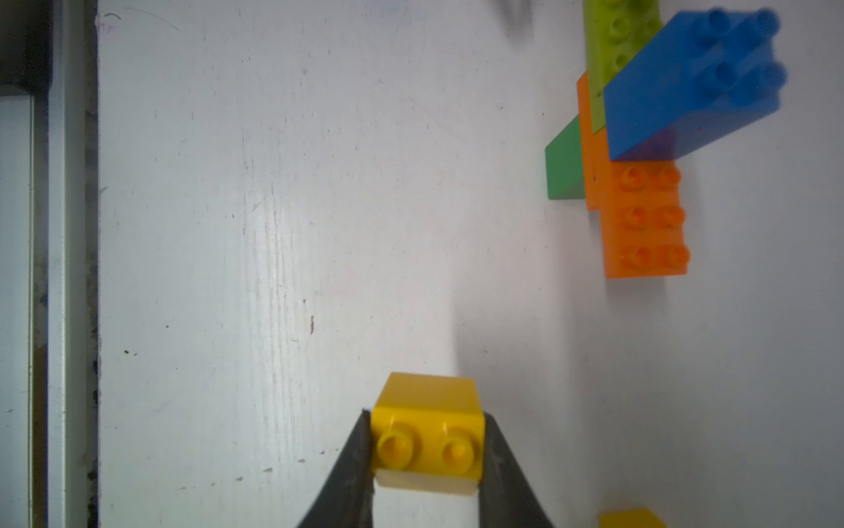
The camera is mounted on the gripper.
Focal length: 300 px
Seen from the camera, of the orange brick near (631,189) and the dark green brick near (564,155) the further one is the dark green brick.
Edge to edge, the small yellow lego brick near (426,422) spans 3.1 centimeters.
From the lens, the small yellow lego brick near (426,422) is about 8.2 centimeters away.
